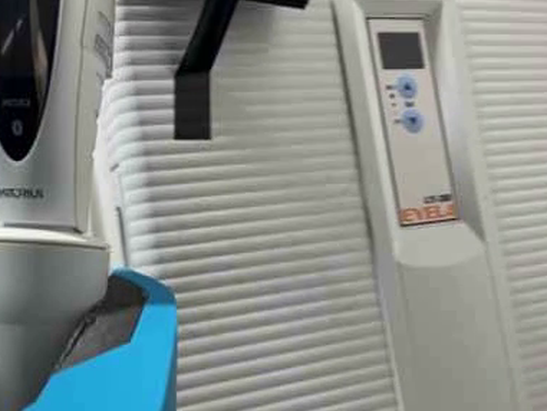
1. Please identify which of the pipette at 40,101 and the point at 504,144 is nearest the camera. Reply in plain English.
It's the pipette at 40,101.
2. Along the viewing direction, how far away is the point at 457,62? Reply in plain English.
Roughly 37.2 cm.
3. From this vantage point, how far off is the point at 267,312? Reply in plain English.
The camera is 31.0 cm from the point at 267,312.
4. Is the point at 184,177 in front of the point at 65,142, as seen from the camera?
No.
5. Please give distance of the pipette at 40,101 from the point at 457,62. Reply in plain English.
The distance is about 30.7 cm.
6. Tell me if the point at 203,394 is nearer to the camera than 10 cm.
No.
